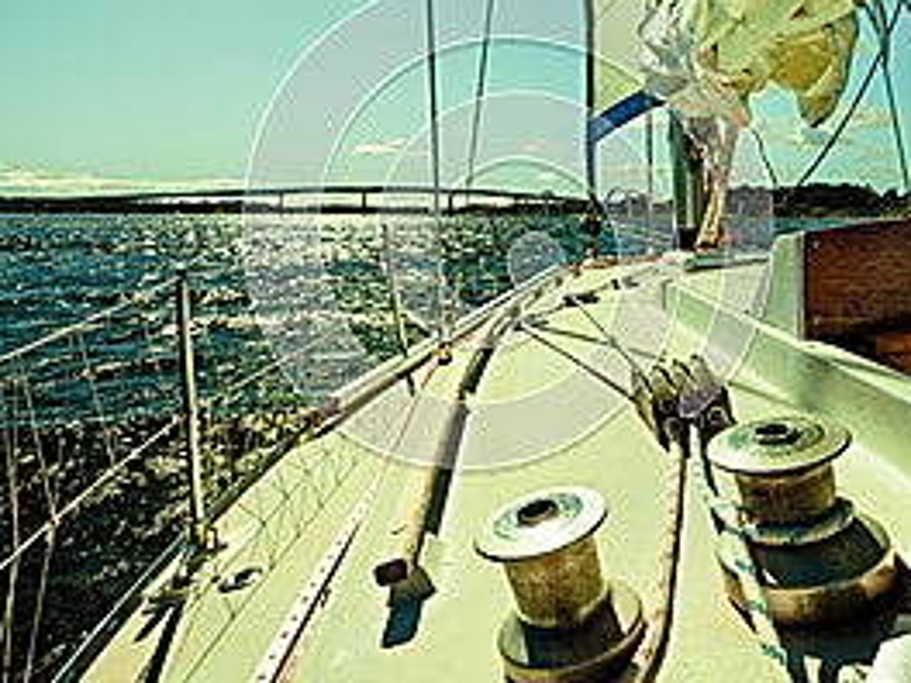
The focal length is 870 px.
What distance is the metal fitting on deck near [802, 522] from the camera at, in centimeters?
69 centimeters
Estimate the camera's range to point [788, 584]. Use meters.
0.70 meters
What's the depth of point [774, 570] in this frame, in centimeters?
70 centimeters
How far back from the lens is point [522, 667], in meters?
0.72 meters
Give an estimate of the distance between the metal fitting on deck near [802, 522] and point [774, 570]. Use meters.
0.05 meters
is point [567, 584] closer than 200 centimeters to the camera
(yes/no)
Yes
